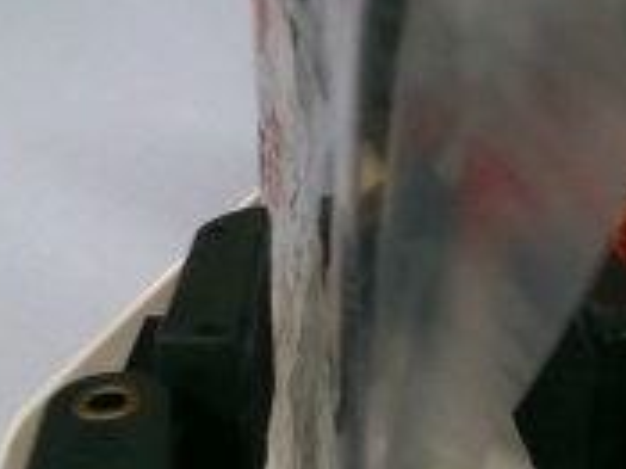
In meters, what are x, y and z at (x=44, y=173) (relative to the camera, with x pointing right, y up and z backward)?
(-0.120, 0.027, -0.349)

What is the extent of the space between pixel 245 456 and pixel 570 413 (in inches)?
1.32

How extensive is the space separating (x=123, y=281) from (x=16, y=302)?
0.042 metres

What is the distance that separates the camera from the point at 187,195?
1.098ft

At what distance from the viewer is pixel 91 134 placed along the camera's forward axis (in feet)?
1.192

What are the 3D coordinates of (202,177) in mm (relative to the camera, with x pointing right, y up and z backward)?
(-48, 25, -340)

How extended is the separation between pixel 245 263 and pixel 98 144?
0.941 feet

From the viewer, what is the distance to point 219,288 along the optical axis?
8.5 centimetres

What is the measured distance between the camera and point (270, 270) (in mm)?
94

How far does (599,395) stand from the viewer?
74 mm

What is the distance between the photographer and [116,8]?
0.427 m

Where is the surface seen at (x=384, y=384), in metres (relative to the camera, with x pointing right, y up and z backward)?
(0.007, -0.015, -0.078)

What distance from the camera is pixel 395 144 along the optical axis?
0.224 feet

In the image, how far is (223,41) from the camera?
15.81 inches

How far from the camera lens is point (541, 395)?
86 mm
